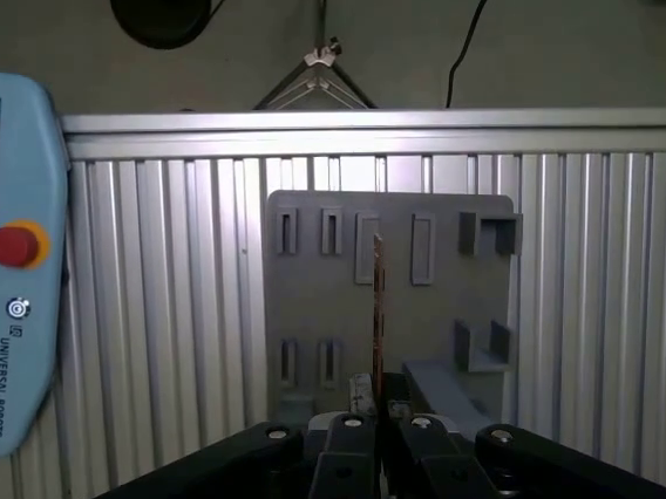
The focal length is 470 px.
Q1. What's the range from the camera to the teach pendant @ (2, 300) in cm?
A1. Roughly 35cm from the viewpoint.

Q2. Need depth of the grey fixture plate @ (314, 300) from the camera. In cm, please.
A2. The camera is 39cm from the grey fixture plate @ (314, 300).

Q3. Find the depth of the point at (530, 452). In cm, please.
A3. Close to 11cm.

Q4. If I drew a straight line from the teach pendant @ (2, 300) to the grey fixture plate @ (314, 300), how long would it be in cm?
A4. Around 24cm.

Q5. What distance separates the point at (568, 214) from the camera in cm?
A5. It's about 40cm away.

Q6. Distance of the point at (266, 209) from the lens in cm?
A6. Its depth is about 38cm.

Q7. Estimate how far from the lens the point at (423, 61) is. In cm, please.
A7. 116cm from the camera.

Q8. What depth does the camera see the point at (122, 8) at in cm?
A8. Maybe 109cm.

